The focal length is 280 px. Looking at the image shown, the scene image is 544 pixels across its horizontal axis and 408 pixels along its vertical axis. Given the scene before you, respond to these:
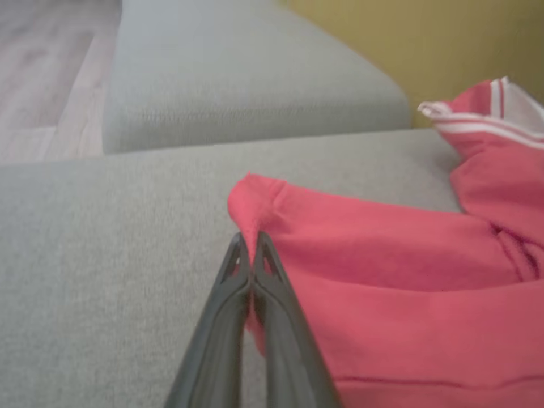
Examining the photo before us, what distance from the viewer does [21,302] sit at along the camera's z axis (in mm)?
138

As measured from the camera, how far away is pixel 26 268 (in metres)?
0.15

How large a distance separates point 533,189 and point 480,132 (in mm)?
63

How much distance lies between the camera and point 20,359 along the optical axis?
0.386ft

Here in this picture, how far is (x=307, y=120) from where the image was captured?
46.6 centimetres

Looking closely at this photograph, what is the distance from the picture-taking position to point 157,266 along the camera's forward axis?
6.46 inches

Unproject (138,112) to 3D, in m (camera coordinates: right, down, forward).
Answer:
(-0.193, -0.133, 0.391)

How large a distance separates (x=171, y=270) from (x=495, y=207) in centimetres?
23.8

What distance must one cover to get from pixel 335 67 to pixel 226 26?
28.6cm

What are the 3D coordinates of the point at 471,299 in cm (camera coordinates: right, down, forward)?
(11.1, 5.4, 15.8)

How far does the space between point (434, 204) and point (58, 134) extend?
1090mm

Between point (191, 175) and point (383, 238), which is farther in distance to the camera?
point (191, 175)

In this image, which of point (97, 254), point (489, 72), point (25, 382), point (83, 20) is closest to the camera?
point (25, 382)

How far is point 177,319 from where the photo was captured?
142 millimetres

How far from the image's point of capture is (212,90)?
0.43 metres

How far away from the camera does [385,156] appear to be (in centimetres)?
29.2

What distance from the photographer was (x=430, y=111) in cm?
26.7

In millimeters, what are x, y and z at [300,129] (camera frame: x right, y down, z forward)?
(45, -122, 464)

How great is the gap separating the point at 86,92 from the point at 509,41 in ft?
4.40

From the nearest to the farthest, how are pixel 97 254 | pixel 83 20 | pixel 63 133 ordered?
pixel 97 254, pixel 63 133, pixel 83 20

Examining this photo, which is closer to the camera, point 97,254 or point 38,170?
point 97,254

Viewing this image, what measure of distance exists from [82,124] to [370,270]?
1105mm
